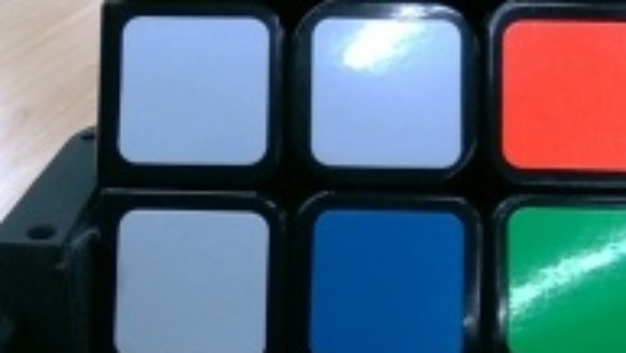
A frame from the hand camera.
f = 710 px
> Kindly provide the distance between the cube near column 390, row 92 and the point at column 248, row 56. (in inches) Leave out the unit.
0.7
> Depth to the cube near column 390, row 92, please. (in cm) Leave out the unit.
8.0
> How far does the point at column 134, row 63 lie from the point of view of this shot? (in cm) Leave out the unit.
8.0
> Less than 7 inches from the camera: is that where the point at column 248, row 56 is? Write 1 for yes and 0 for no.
1
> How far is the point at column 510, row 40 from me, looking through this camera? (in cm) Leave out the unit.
8.0
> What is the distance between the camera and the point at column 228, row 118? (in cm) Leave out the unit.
8.0
